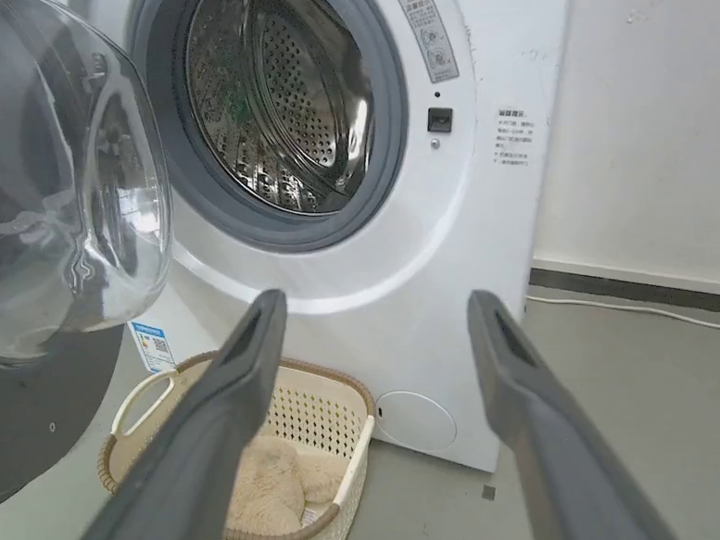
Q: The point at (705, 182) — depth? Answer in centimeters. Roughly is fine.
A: 81 centimeters.
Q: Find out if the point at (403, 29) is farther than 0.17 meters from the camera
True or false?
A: True.
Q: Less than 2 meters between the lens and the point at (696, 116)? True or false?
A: True.
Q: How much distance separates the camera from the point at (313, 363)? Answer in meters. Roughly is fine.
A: About 0.63 meters from the camera.
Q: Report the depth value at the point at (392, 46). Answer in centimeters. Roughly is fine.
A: That's 41 centimeters.
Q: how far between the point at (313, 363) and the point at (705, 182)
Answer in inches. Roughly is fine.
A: That's roughly 30 inches.
